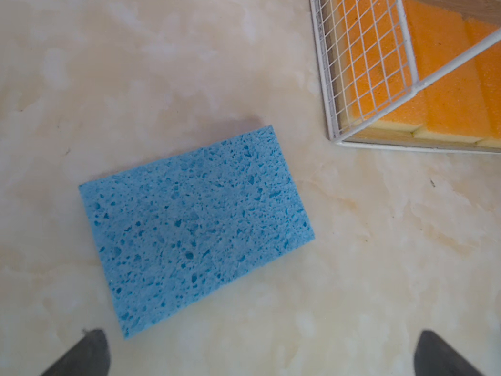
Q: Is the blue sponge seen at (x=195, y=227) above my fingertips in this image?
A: Yes.
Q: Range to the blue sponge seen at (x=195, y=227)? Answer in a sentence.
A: In this image, the depth of the blue sponge seen at (x=195, y=227) is roughly 180mm.
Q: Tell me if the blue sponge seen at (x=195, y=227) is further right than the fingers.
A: no
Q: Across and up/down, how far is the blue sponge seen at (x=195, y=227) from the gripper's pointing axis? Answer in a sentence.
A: Aligning the claw with the blue sponge seen at (x=195, y=227) in the end effector's frame takes 34mm left and 22mm down.
